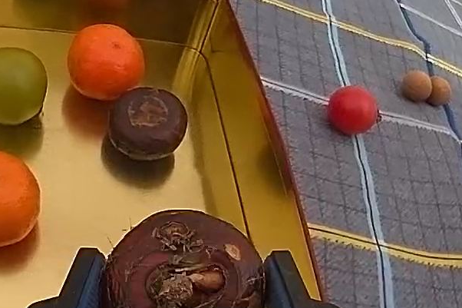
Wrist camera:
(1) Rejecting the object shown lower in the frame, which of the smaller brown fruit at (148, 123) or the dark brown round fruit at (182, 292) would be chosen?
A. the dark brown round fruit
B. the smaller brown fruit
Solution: B.
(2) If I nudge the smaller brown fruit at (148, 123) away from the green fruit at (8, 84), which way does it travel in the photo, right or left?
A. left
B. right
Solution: B.
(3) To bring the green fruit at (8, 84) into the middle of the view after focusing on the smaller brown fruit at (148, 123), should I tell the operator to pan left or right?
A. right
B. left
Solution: B.
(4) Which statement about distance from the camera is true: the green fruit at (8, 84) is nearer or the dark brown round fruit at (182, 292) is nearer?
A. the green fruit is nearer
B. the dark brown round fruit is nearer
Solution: B.
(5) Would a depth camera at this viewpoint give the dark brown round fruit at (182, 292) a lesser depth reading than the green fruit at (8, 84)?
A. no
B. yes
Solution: B.
